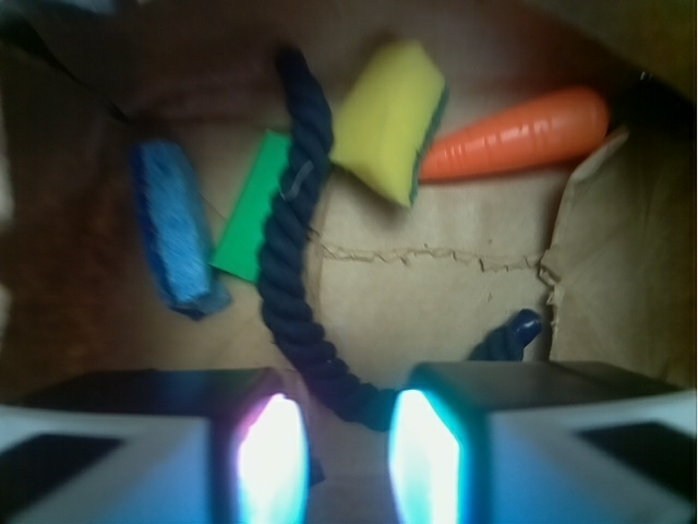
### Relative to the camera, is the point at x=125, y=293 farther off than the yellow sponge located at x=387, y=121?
Yes.

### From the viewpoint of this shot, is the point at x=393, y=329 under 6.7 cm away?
No.

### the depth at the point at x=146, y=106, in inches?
Around 6.0 in.

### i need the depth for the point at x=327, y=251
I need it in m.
Around 0.163 m.

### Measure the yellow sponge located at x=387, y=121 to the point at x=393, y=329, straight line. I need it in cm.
Around 8.7 cm.

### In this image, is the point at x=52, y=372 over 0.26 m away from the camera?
No.

